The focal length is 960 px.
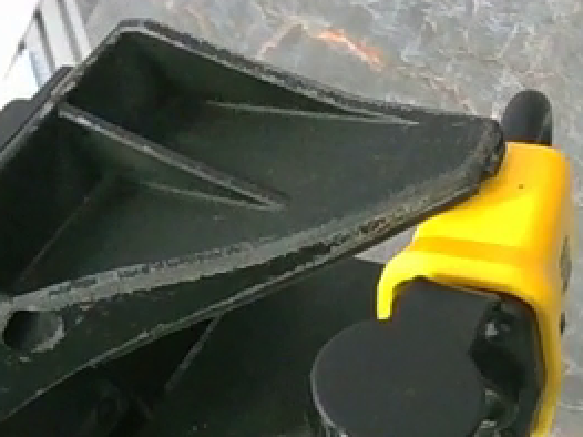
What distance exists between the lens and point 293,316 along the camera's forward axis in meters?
0.215

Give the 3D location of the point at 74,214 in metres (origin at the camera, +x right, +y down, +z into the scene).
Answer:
(-0.039, 0.000, 0.188)

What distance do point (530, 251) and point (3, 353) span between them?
0.085 meters

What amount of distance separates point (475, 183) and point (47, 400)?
0.322ft

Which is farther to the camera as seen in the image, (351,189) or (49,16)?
(49,16)

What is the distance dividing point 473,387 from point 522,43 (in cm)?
23.6

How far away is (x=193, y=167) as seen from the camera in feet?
0.570

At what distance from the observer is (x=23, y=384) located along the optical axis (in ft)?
0.539

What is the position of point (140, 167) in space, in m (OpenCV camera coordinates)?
(-0.026, -0.009, 0.183)

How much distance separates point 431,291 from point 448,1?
0.834ft

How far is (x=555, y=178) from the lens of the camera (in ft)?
0.516

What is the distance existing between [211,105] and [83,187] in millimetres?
28

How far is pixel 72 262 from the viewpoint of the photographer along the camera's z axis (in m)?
0.179

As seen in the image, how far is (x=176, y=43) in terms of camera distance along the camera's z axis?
0.618ft

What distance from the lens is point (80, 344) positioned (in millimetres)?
164

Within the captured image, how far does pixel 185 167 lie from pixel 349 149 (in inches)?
1.15

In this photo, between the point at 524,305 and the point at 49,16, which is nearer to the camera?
the point at 524,305

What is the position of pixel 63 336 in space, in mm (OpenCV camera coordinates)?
(-36, 19, 162)

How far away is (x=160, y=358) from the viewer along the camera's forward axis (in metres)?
0.215

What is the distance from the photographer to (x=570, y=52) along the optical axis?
0.313 metres
